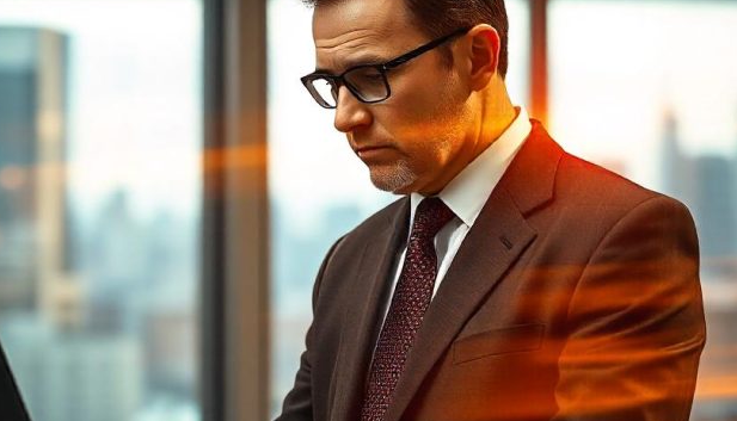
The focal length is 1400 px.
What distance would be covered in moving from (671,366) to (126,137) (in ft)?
6.91

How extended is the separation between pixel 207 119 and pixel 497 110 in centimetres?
177

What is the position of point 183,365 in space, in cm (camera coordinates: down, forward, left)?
(41, 363, 48)

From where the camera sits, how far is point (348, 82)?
187 cm

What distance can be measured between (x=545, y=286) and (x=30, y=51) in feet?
6.69

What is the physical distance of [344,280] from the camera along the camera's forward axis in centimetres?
211

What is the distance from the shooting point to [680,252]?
177 centimetres

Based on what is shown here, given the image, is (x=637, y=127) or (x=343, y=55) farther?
(x=637, y=127)

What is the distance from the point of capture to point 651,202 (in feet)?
5.81

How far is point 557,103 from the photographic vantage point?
3.86 m

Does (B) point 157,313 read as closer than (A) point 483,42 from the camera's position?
No

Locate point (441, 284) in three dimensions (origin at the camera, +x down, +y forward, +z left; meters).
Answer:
(0.10, 1.85, -0.10)

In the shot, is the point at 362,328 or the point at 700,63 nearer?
the point at 362,328

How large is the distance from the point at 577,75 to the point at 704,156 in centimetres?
43

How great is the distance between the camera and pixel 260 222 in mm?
3624

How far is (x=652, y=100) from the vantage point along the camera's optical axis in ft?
12.8

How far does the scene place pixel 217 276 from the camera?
12.0ft

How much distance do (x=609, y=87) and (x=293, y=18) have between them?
0.90 metres

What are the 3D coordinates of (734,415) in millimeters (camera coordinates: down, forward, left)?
(569, 3931, -1010)

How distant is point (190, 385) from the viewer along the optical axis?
3.64 meters

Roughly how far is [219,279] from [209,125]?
406 mm
